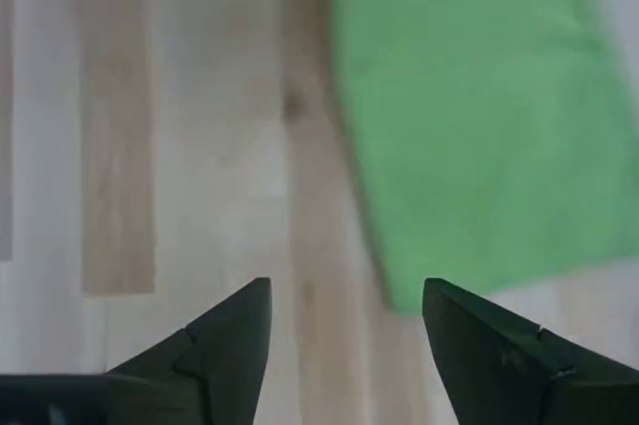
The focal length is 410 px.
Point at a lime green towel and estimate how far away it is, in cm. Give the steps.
Position in the image: (514, 191)
Edges: (357, 159), (626, 88)
Size in pixels = √((626 - 357)² + (159 - 88)²) = 278 px
True size ≈ 20.1 cm
Distance from the camera = focal length · true size / size in pixels = 410 · 20.1 / 278 = 29.6 cm
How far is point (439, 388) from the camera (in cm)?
25.9
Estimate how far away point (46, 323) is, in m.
0.25
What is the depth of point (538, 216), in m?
0.27
